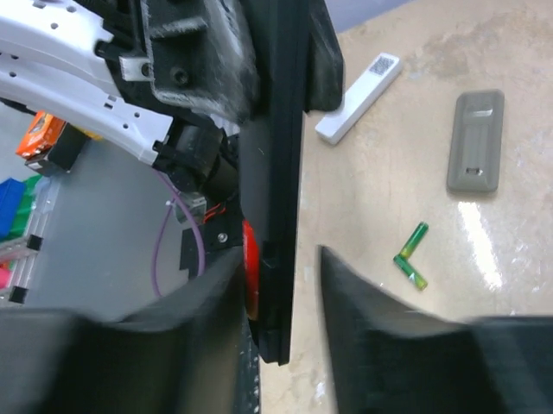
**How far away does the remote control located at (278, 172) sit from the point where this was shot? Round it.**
3 inches

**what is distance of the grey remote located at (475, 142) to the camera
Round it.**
14 inches

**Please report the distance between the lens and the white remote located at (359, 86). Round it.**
19 inches

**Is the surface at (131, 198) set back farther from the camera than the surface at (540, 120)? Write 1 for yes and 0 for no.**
1

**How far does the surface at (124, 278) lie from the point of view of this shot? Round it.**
21 inches

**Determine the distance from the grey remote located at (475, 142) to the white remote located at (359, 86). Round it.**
7 inches

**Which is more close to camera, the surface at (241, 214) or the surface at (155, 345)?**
the surface at (155, 345)

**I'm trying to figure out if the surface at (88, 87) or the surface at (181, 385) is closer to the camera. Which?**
the surface at (181, 385)

